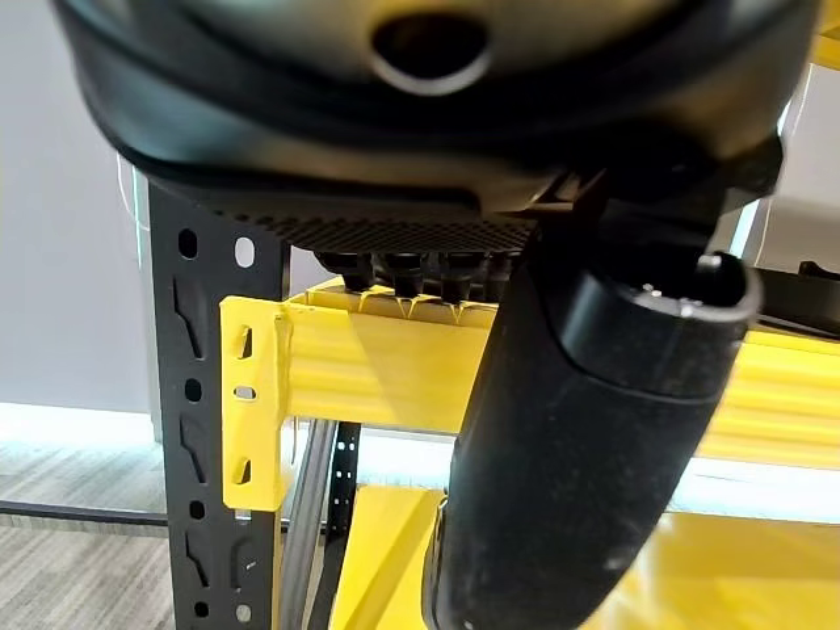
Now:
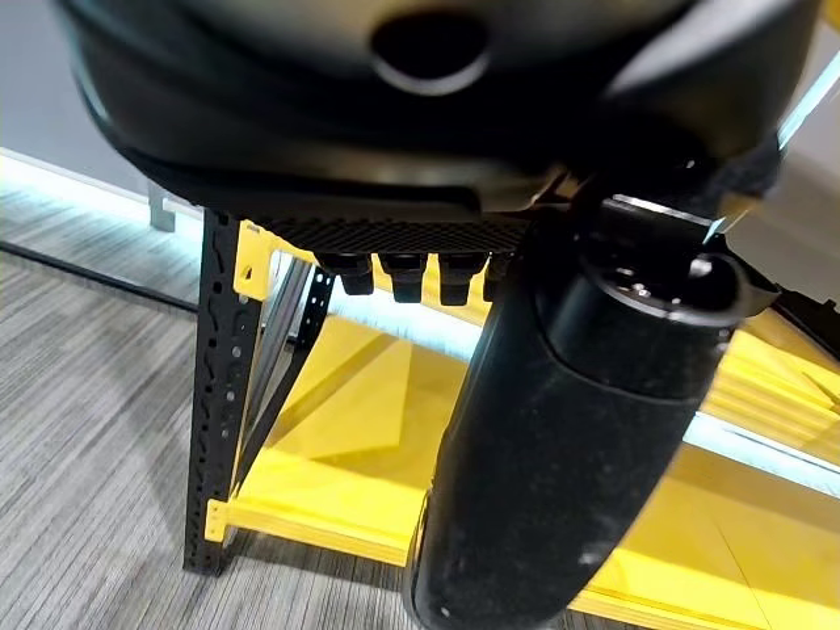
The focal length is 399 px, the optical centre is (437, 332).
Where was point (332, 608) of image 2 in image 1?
out of view
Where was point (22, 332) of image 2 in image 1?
[3, 611]
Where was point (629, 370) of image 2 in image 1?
on the gripper
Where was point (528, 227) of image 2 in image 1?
on the gripper
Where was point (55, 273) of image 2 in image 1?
[47, 523]
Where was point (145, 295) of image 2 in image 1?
[147, 523]
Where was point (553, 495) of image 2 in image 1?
on the gripper
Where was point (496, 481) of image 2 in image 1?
on the gripper
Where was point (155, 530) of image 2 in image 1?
out of view
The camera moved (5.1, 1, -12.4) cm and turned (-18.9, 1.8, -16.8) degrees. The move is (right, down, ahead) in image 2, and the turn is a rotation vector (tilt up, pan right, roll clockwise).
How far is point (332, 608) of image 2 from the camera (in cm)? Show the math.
Same point in image 1: out of view, so can't triangulate
Estimated depth: about 53.8 cm
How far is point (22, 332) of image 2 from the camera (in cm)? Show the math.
Same point in image 1: (3, 611)
Lens distortion: too large to triangulate
Estimated depth: about 71.4 cm
